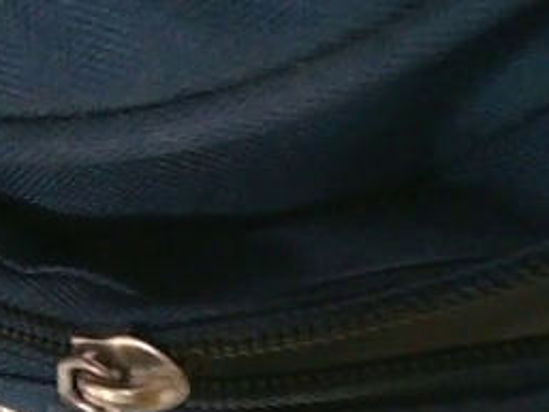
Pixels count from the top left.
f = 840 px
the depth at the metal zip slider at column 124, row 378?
The camera's distance to the metal zip slider at column 124, row 378 comes out to 10.0 cm.
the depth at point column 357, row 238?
The camera's distance to point column 357, row 238 comes out to 9.8 cm.
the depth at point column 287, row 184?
The camera's distance to point column 287, row 184 comes out to 9.5 cm.
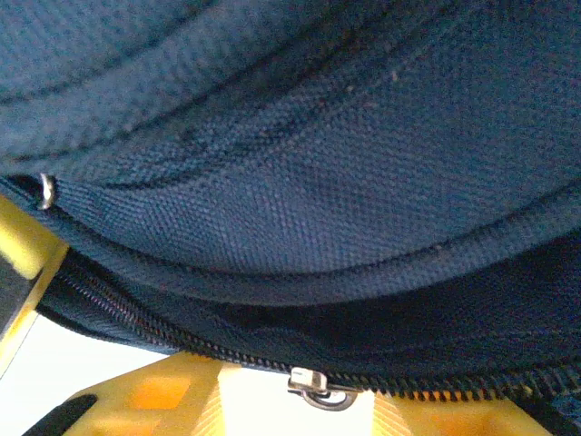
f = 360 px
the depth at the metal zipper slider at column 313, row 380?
The camera's distance to the metal zipper slider at column 313, row 380 comes out to 7.0 cm.
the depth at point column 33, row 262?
The camera's distance to point column 33, row 262 comes out to 7.1 cm.
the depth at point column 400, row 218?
The camera's distance to point column 400, row 218 comes out to 5.3 cm.
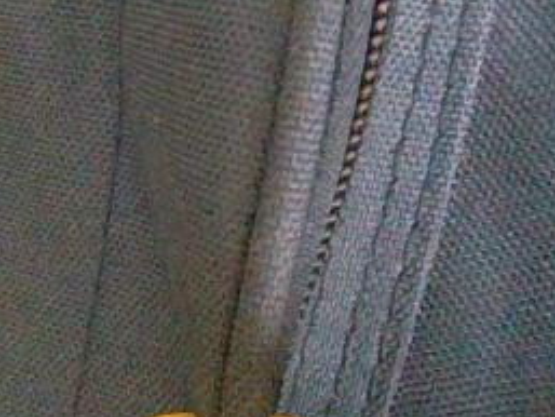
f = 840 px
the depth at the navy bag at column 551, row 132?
The camera's distance to the navy bag at column 551, row 132 comes out to 10.0 cm.
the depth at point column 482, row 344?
The camera's distance to point column 482, row 344 comes out to 10.2 cm.
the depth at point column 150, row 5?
The camera's distance to point column 150, row 5 comes out to 9.8 cm.
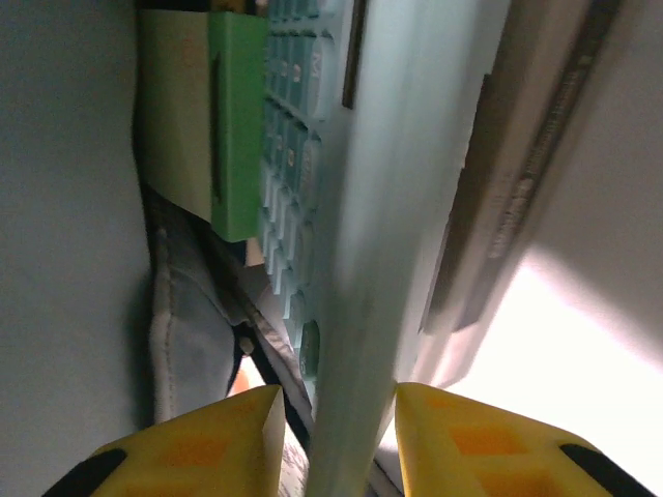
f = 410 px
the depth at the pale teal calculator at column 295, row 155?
The camera's distance to the pale teal calculator at column 295, row 155 comes out to 10.6 cm.
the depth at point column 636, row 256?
The camera's distance to point column 636, row 256 comes out to 10.1 cm.
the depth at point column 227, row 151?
The camera's distance to point column 227, row 151 comes out to 14.7 cm.
